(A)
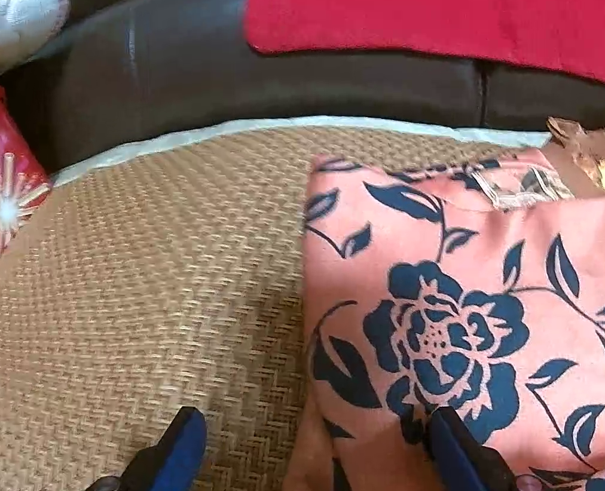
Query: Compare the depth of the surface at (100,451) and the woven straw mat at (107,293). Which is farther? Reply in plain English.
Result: Of the surface at (100,451) and the woven straw mat at (107,293), the one sitting further away is the woven straw mat at (107,293).
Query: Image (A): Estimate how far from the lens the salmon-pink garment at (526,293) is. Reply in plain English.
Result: The z-distance from the camera to the salmon-pink garment at (526,293) is 131 mm.
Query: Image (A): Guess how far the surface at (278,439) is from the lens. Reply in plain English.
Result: The surface at (278,439) sits 119 mm from the camera.
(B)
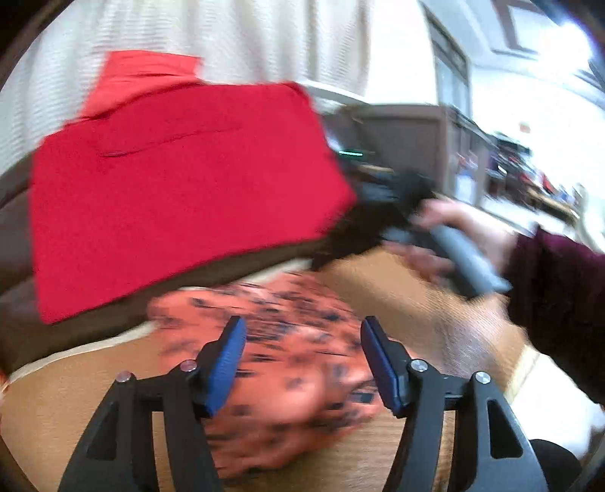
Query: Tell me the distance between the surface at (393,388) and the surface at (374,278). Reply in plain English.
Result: The actual distance between the surface at (393,388) and the surface at (374,278) is close to 413 mm.
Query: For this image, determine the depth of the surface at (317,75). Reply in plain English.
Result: Relative to the camera, the surface at (317,75) sits at a depth of 869 mm.
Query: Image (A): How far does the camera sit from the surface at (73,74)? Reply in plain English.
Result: Relative to the camera, the surface at (73,74) sits at a depth of 303 mm.
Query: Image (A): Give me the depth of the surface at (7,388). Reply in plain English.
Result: The distance from the camera to the surface at (7,388) is 148 mm.
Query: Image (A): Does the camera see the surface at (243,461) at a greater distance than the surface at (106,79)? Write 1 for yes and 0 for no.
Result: 0
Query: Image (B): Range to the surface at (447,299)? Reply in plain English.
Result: Measured from the camera, the surface at (447,299) is 383 mm away.
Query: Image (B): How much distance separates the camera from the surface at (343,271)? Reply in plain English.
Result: Measured from the camera, the surface at (343,271) is 489 mm away.
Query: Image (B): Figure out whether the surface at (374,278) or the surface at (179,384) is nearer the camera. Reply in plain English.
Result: Looking at the surface at (179,384) and the surface at (374,278), the camera sits closer to the surface at (179,384).
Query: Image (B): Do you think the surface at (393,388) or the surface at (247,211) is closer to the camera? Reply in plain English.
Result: Checking the surface at (393,388) against the surface at (247,211), the one with less depth is the surface at (393,388).
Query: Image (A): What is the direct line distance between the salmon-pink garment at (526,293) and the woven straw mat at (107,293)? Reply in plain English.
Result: Going straight from the salmon-pink garment at (526,293) to the woven straw mat at (107,293) covers 205 mm.
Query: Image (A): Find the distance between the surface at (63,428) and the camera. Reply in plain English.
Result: The surface at (63,428) is at a depth of 129 mm.
